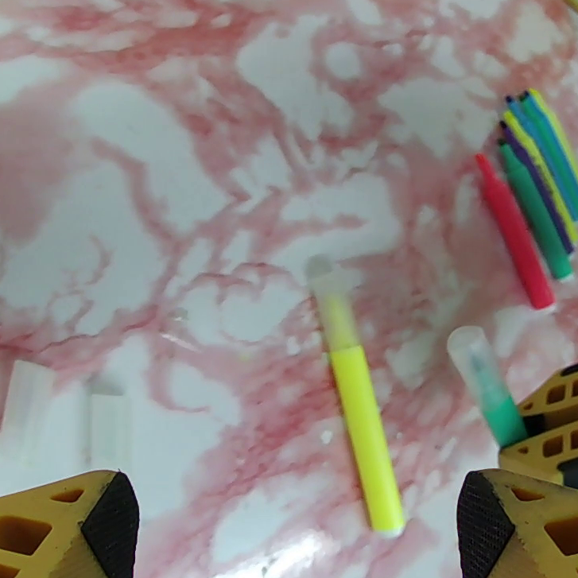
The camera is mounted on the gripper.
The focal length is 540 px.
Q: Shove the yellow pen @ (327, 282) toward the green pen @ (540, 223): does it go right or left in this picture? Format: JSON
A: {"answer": "right"}
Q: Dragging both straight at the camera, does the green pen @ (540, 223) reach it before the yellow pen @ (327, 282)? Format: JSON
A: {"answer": "no"}
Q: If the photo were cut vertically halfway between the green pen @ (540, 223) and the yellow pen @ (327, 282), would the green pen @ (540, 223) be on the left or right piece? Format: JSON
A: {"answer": "right"}
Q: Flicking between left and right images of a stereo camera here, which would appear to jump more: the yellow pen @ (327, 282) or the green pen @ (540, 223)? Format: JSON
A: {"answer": "the yellow pen"}
